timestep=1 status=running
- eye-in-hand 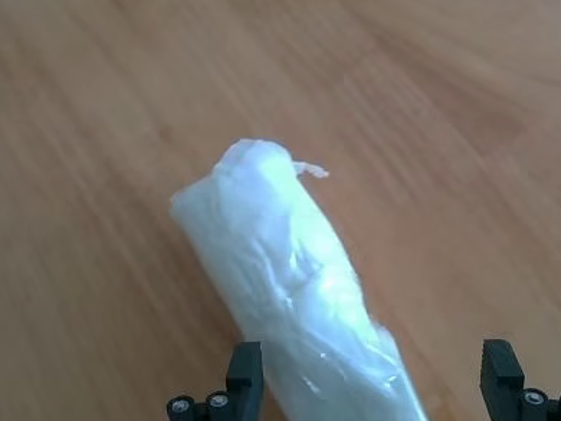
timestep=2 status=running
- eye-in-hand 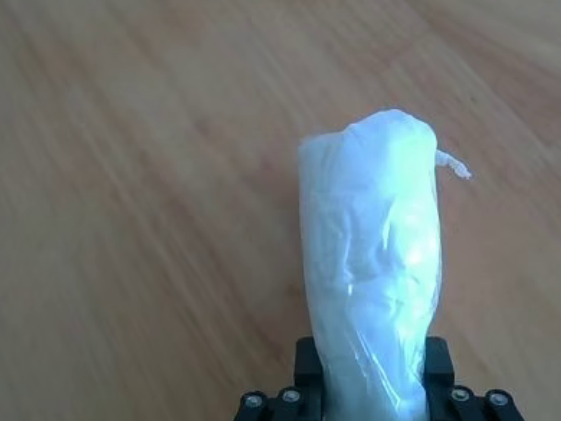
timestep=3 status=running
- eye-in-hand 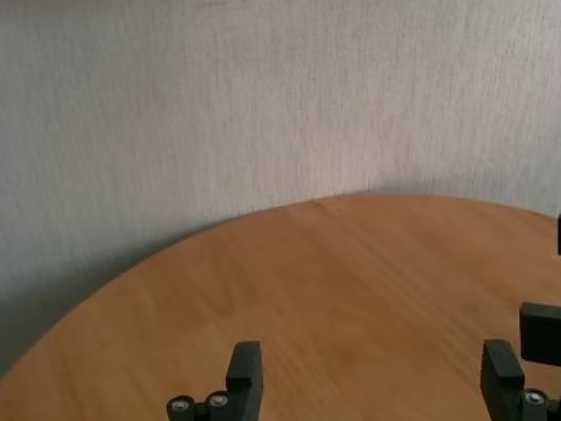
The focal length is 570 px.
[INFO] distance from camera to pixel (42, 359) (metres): 0.433
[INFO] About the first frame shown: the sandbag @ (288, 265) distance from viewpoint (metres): 0.184
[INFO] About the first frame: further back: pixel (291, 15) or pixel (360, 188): pixel (291, 15)
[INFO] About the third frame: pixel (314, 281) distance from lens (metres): 0.479
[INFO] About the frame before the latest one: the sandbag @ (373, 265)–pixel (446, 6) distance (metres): 0.149
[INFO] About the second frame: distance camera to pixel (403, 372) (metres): 0.148
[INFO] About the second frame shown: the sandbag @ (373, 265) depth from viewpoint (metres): 0.157
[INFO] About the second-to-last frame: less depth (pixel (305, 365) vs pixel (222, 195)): pixel (305, 365)
